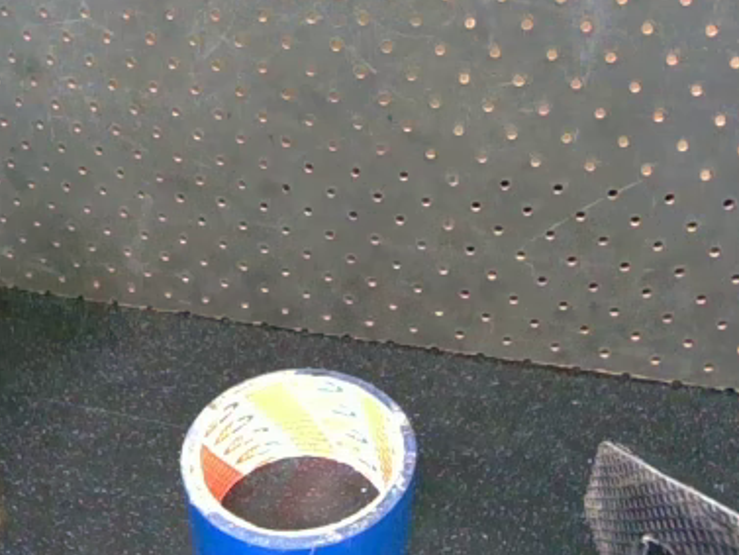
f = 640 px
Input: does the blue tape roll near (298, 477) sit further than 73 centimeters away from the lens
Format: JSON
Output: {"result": false}
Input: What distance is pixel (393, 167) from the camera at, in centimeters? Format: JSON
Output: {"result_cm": 33.8}
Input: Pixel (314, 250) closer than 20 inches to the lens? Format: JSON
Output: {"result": true}
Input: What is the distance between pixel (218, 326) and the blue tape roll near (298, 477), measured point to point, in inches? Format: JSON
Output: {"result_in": 5.2}
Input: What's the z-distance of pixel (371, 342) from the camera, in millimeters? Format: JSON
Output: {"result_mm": 390}
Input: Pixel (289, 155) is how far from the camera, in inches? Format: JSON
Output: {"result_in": 13.6}
